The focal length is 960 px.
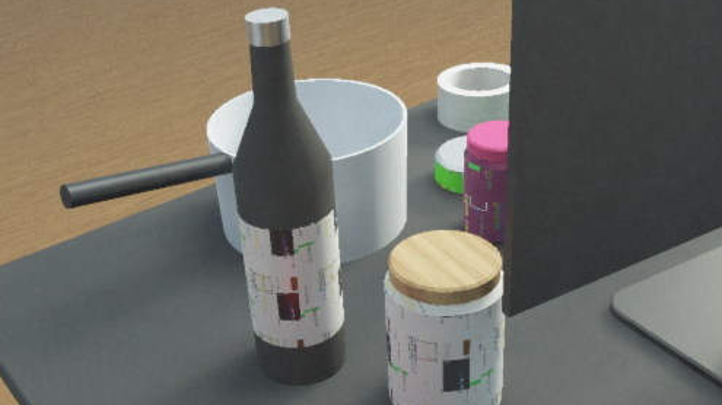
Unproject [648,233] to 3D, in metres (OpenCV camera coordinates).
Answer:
(0.202, 0.023, 0.700)

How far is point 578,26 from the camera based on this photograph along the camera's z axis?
581 mm

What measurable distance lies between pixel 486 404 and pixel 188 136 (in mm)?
2271

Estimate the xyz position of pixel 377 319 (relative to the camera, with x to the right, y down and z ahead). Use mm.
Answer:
(14, 105, 855)

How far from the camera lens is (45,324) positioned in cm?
87.1

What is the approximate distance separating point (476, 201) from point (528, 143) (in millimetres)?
340

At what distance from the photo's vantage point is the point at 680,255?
36.32 inches

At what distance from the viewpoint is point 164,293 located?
90.6cm

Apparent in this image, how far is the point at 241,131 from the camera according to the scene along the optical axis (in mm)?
1033

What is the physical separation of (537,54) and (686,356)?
0.332 m

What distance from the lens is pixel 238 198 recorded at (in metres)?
0.716

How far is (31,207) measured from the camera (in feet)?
8.344

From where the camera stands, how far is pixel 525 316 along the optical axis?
2.789 feet

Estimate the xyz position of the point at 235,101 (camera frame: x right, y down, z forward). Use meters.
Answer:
(-0.133, -0.108, 1.014)

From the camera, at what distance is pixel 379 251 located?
95.4 cm
